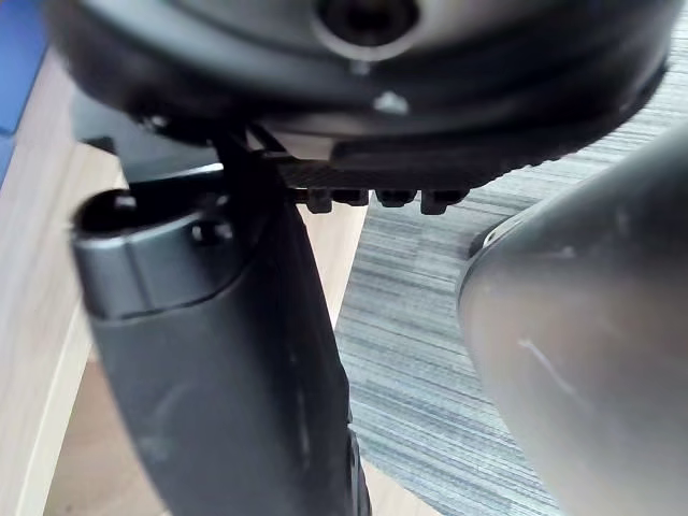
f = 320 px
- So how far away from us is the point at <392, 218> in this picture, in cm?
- 68.9 centimetres.
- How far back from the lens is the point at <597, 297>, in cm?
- 10.1 centimetres.
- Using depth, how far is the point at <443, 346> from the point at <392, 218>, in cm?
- 27.7 centimetres.
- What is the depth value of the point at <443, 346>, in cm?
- 61.9 centimetres.
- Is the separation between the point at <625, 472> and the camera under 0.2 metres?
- Yes.
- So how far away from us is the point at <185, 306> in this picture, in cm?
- 4.8 centimetres.
